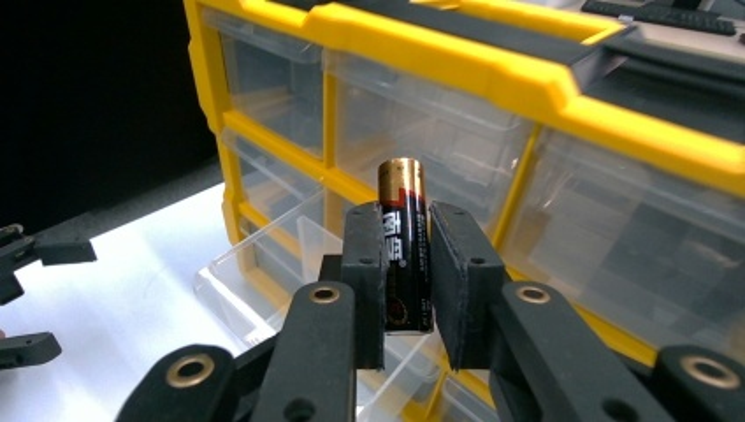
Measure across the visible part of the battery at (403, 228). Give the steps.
True size ≈ 5.0 cm
Edge pixels: (399, 158), (409, 330)
Size in the image = √((409 − 399)² + (330 − 158)²) = 172 px
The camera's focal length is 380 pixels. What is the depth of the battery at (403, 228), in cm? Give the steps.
Distance = focal length × true size ÷ size in the image = 380 × 5.0 ÷ 172 = 11.0 cm
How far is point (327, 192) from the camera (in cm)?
26.6
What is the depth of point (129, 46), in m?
0.82
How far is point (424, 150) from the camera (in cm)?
20.3
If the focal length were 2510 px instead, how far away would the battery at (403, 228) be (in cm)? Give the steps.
Distance = focal length × true size ÷ size in the image = 2510 × 5.0 ÷ 172 = 73.0 cm
